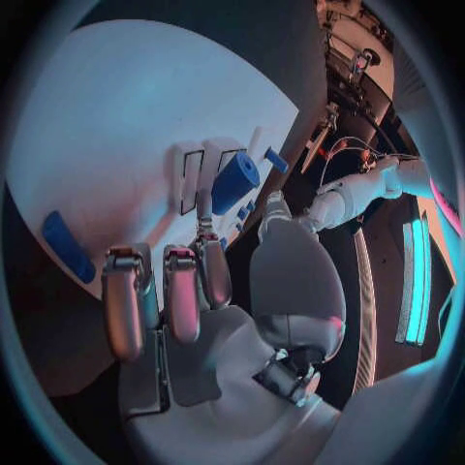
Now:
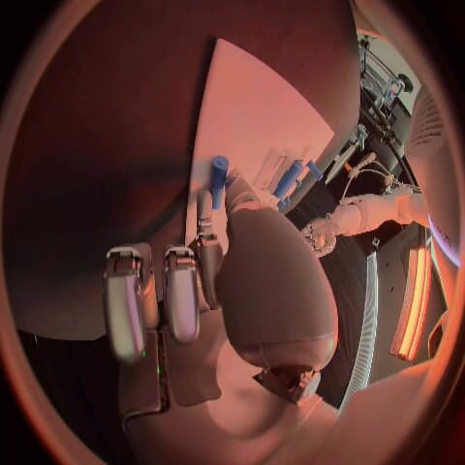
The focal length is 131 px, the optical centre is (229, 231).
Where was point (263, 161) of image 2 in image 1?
[163, 172]
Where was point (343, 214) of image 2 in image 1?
[323, 205]
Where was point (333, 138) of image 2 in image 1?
[299, 116]
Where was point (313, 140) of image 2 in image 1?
[265, 119]
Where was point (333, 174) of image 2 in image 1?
[308, 163]
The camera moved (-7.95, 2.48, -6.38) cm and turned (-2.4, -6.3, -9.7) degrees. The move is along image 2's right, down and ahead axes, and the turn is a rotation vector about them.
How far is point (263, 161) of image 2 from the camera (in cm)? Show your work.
Same point in image 1: (163, 172)
Lens distortion: too large to triangulate
Depth by eye: about 16.0 cm
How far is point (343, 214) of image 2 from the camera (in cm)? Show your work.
Same point in image 1: (323, 205)
Lens distortion: too large to triangulate
Depth by eye: about 34.6 cm
